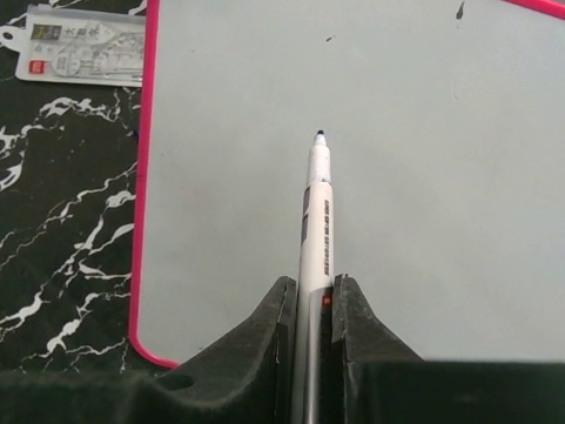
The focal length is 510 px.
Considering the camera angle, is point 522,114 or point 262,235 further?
point 262,235

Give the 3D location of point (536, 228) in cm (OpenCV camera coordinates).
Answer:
(14.1, 0.9, 26.9)

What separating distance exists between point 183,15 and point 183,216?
4.43 inches

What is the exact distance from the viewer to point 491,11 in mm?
220

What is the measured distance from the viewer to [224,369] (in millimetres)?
82

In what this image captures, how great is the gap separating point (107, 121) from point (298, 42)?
11.13 inches

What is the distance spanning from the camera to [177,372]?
0.083 m

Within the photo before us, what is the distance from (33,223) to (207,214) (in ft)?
0.669

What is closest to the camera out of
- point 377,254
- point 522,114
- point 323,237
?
point 323,237

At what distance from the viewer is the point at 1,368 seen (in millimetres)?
391

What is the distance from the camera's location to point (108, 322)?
0.409m

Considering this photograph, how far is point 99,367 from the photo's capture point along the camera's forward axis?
39.6 cm

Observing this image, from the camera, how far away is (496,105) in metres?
0.240

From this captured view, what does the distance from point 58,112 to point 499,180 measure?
0.385 metres

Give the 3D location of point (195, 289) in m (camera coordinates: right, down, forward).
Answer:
(-0.055, 0.050, 0.335)

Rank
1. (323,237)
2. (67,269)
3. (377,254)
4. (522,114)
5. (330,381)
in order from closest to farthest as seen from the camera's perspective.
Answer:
(330,381), (323,237), (522,114), (377,254), (67,269)

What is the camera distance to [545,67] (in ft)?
0.744

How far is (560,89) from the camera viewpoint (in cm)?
23.0

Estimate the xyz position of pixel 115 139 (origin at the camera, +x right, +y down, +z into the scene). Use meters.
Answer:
(-0.145, -0.064, 0.469)

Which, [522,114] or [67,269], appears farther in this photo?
[67,269]

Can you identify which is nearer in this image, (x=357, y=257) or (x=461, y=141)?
(x=461, y=141)

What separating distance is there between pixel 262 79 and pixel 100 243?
0.792 feet

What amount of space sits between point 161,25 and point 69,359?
266 mm
